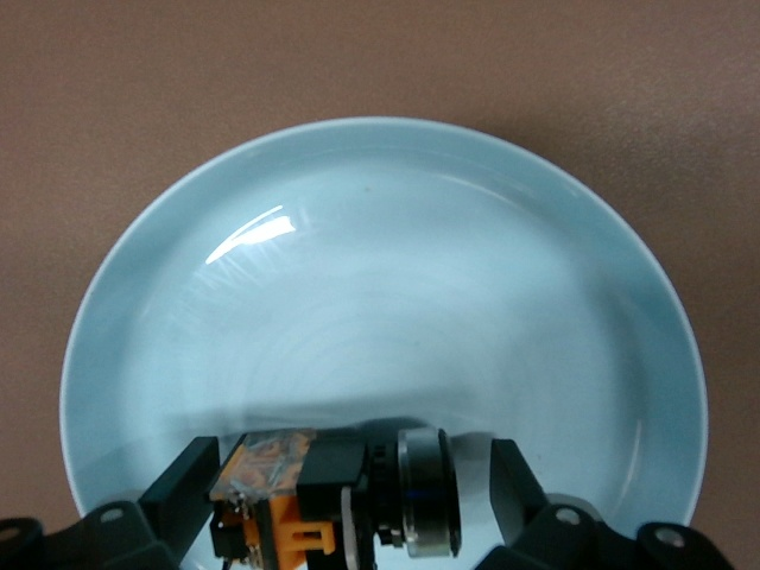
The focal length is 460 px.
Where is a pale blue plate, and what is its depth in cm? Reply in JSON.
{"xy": [352, 270], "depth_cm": 13.8}
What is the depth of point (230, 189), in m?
0.13
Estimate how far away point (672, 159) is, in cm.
13.4
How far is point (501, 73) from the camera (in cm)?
13.1
